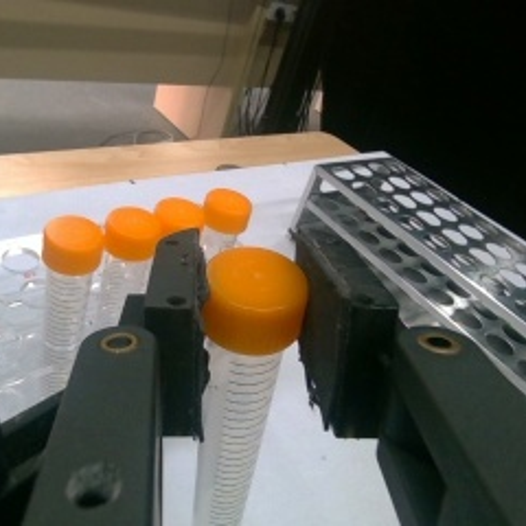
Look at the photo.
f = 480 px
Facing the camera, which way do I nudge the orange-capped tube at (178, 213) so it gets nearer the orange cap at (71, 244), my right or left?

Right.

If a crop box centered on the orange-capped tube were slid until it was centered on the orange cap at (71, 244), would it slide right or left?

Left.

